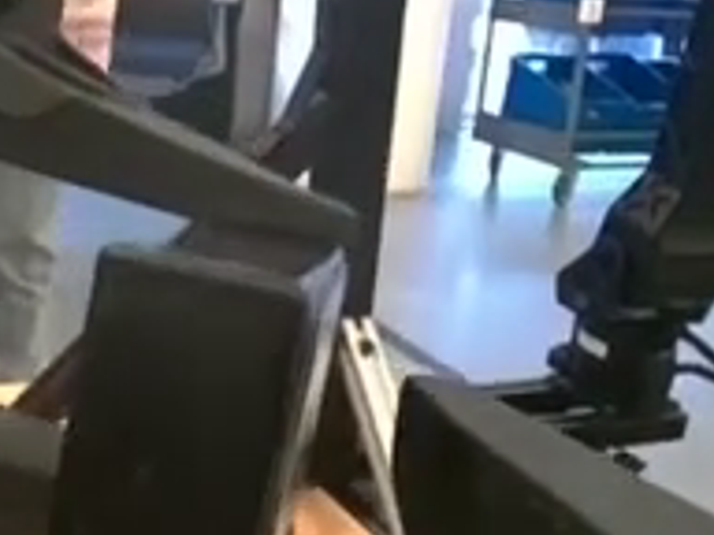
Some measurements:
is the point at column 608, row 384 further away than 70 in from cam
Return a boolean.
False

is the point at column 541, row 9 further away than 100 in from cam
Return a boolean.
True

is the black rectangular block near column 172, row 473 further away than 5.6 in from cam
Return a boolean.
False

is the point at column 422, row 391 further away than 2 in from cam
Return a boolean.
True

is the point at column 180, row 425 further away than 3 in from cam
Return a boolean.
True

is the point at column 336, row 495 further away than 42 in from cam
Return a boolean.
False

